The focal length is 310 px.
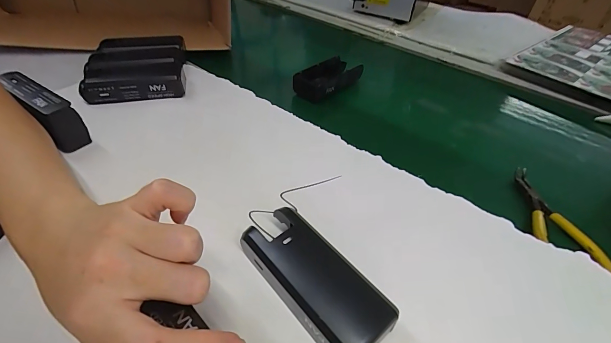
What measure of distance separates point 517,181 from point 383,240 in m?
0.176

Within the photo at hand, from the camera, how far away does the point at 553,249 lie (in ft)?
0.754

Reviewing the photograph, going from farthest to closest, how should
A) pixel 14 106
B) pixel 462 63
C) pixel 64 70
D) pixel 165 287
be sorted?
pixel 462 63 → pixel 64 70 → pixel 14 106 → pixel 165 287

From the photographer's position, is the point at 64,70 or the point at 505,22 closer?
the point at 64,70

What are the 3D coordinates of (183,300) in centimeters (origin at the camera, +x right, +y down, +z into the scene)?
(-5.5, 5.8, 14.3)

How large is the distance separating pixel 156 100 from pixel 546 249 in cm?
40.1

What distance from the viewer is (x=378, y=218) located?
256mm

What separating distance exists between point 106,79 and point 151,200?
281 millimetres

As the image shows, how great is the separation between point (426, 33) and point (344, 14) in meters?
0.168

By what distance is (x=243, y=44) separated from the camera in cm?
105.7

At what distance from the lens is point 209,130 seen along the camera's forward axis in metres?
0.356

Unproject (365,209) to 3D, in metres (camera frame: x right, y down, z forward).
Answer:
(0.050, 0.032, 0.260)

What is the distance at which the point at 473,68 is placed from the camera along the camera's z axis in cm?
49.5

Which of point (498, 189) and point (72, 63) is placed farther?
point (72, 63)

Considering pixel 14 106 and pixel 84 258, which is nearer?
pixel 84 258

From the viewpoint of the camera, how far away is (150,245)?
146mm

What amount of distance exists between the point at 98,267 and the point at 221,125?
0.240m

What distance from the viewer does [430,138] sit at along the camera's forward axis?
1.228ft

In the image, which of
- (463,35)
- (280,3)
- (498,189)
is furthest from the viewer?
(280,3)

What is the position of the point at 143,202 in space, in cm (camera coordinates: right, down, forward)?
(-8.0, 1.5, 15.5)

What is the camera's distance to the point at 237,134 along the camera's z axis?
349mm

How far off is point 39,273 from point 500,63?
59.3 cm

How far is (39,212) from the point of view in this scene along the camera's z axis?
0.181m
